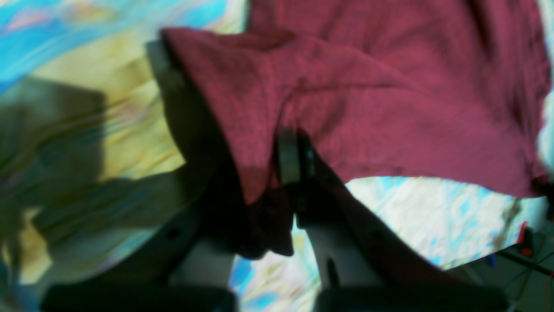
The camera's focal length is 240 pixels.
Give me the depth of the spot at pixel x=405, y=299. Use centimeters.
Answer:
4.0 centimeters
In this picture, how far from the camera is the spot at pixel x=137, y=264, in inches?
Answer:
2.2 inches
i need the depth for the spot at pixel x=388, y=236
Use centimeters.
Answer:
6.4 centimeters
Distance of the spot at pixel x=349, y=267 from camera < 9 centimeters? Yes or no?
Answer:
Yes
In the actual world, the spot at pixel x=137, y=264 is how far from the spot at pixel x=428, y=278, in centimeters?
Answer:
6.7 centimeters
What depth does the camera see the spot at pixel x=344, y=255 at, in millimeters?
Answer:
70 millimeters
